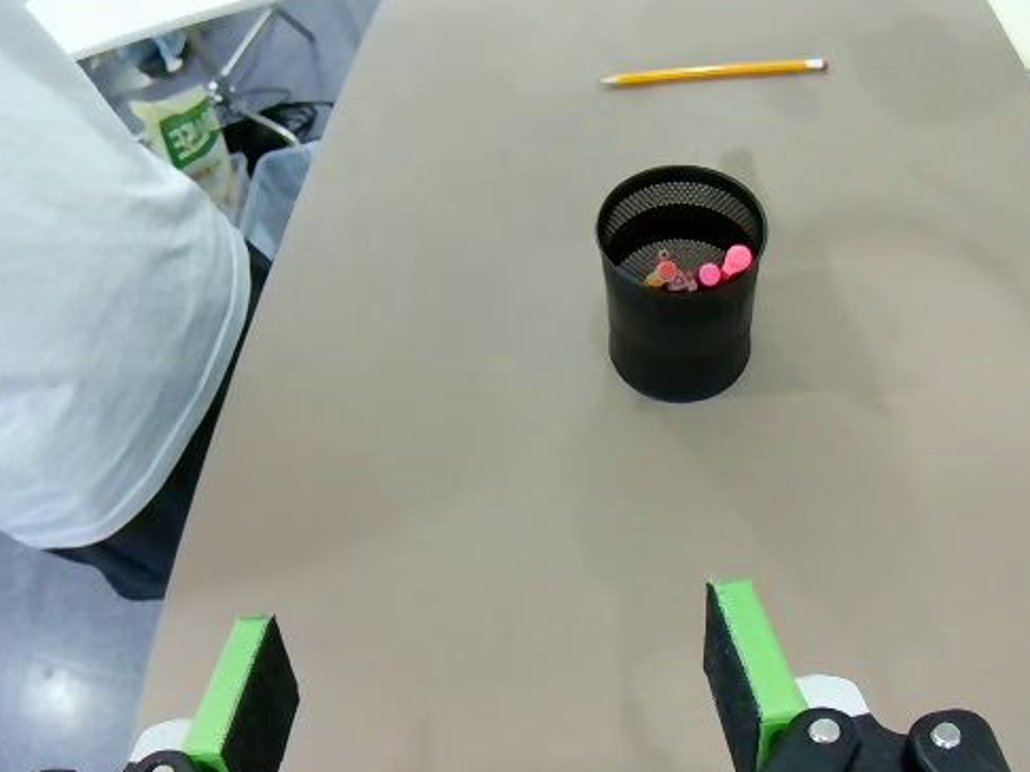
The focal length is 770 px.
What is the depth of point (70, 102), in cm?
47.6
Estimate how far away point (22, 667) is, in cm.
147.3
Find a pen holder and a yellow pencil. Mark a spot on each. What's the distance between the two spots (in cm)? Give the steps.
Pen holder: pixel (677, 344), depth ≈ 37.1 cm
Yellow pencil: pixel (770, 68), depth ≈ 53.2 cm
Gap in the image plane ≈ 26.5 cm
Depth gap = 53.2 - 37.1 = 16.1 cm
Straight-line distance = sqrt(gap in the image plane^2 + depth gap^2) = sqrt(26.5^2 + 16.1^2) = 31.0 cm
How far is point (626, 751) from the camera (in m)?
0.33
